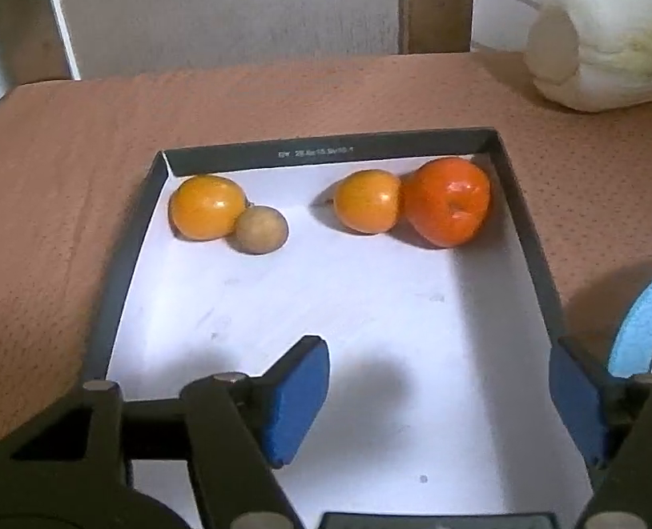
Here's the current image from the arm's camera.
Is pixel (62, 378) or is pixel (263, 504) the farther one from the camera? Pixel (62, 378).
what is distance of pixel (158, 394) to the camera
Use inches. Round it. 10 in.
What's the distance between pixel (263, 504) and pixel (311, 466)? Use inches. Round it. 6 in.
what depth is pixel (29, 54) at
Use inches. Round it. 17 in.
